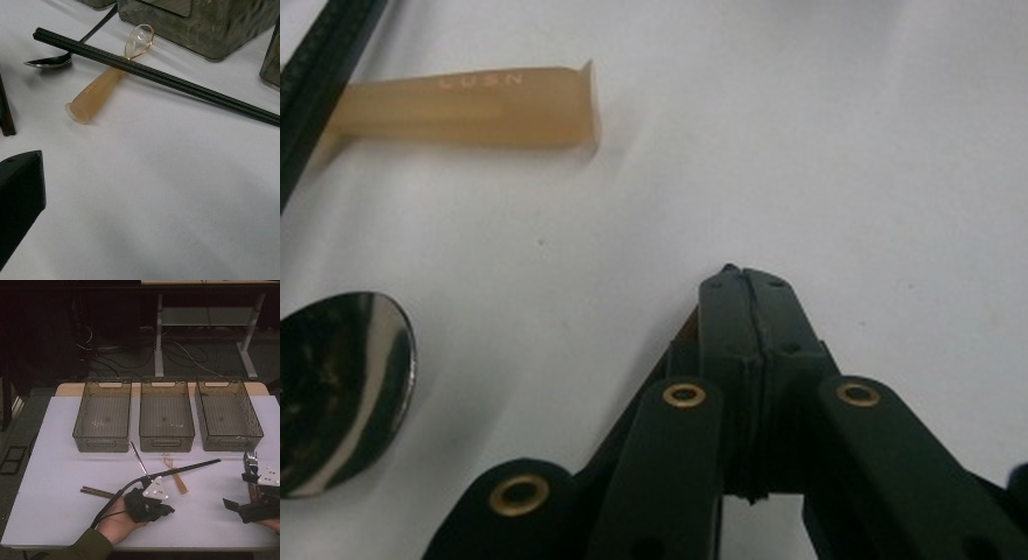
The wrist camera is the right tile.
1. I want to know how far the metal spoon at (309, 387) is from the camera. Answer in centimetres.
Around 9.7 centimeters.
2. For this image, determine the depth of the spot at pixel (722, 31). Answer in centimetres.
I'd say 15.4 centimeters.
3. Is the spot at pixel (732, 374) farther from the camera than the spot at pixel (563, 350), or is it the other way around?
The spot at pixel (563, 350) lies farther out.
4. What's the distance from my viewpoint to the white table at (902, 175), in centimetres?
Roughly 13.1 centimeters.
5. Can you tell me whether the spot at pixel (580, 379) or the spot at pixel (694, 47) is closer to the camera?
The spot at pixel (580, 379) is nearer the lens.
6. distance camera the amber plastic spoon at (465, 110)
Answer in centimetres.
It's 12.2 centimeters away.
